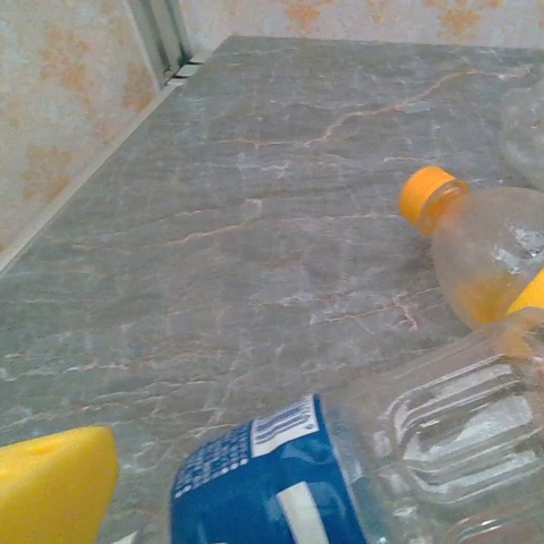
Suppose a camera move to centre the orange-capped bottle at (537, 273) is too small. Which side of centre will the orange-capped bottle at (537, 273) still be on, left or right?
Answer: right
If the orange-capped bottle at (537, 273) were nudged slightly to the right in the image, would the gap between it and the blue label at (268, 481) in the photo shrink?
Answer: no
